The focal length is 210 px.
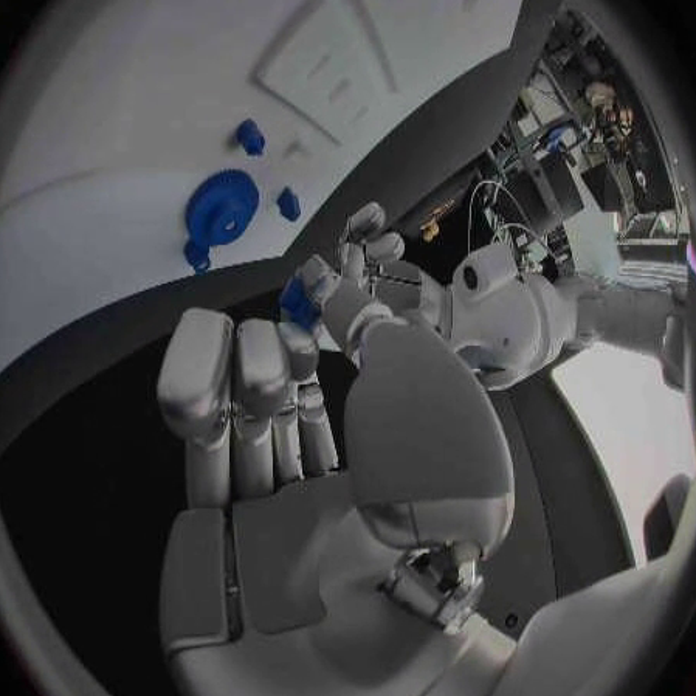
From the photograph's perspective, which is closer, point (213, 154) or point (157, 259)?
point (213, 154)

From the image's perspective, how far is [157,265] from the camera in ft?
0.410

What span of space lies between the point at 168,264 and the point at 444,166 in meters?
0.532

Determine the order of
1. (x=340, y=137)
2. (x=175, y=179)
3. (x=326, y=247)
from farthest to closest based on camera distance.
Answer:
1. (x=326, y=247)
2. (x=340, y=137)
3. (x=175, y=179)

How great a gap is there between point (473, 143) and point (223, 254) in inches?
20.77

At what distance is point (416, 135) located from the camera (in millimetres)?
228

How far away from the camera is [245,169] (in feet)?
0.405

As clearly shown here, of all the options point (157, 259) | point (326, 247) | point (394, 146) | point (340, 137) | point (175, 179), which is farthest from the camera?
point (326, 247)

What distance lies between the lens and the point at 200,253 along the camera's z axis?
142 millimetres

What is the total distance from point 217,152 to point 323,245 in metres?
0.321

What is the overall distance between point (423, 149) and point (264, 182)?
27.5cm

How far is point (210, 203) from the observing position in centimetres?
11.3

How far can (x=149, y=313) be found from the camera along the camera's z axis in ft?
0.551

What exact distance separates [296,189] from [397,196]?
0.309 m

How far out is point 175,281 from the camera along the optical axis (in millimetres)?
171

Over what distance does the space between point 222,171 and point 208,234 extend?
0.132 feet

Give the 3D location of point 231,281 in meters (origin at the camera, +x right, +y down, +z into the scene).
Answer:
(-0.166, -0.078, 0.267)

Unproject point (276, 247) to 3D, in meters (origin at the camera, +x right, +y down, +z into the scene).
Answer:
(-0.099, -0.114, 0.271)

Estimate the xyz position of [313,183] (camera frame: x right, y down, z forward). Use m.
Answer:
(-0.035, -0.142, 0.198)

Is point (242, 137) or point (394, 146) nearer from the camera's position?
point (242, 137)

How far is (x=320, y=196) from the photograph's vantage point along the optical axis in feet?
0.746

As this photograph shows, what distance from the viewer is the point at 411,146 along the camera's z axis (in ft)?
0.816

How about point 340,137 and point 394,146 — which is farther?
point 394,146
